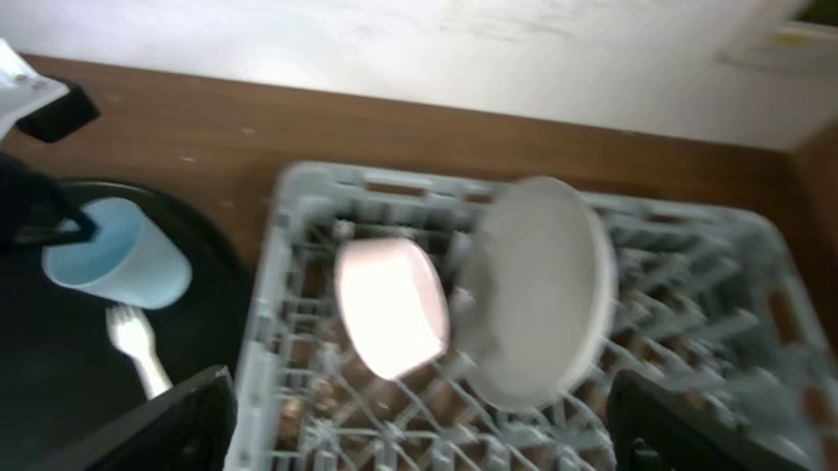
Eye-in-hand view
To move the light blue cup toward the frame edge it is already nearest, should the wrist yaw left or right?
[1] right [2] left
[1] right

Turning the picture 90 degrees clockwise into portrait, which half would hold the light blue cup, the top or bottom?
[1] bottom [2] top
[2] top

